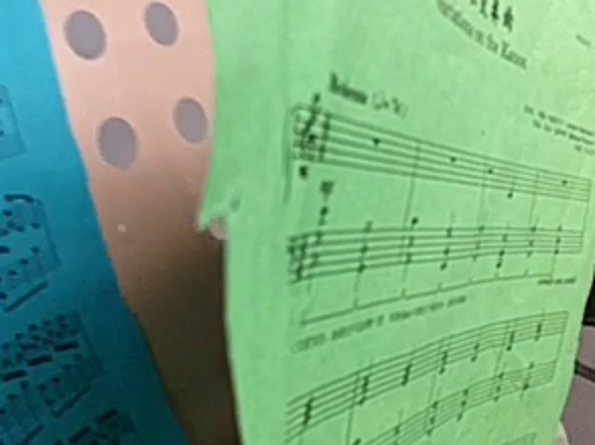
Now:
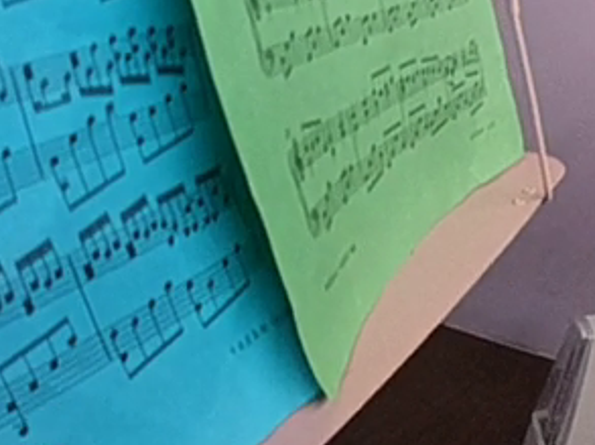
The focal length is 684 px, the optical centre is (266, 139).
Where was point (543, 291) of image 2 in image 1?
hidden
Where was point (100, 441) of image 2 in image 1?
out of view
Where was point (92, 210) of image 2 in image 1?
out of view
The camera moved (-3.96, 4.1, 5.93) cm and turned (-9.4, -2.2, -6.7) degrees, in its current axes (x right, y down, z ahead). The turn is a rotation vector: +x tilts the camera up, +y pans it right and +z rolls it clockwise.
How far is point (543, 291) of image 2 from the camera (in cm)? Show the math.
Match in image 1: hidden, so can't triangulate
Estimated depth ≈ 88.5 cm
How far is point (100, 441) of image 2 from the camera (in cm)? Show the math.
Match in image 1: out of view, so can't triangulate
Estimated depth ≈ 12.5 cm
